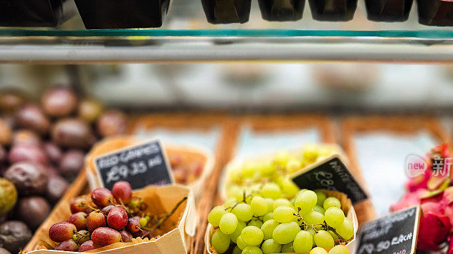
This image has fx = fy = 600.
Q: So how far away from us is the bunch of red grapes at (x=103, y=220) in this picture?
A: 73.6 cm.
Q: What's the z-distance of the price tag on stick at (x=135, y=166) from the camera?
A: The depth is 87.9 cm.
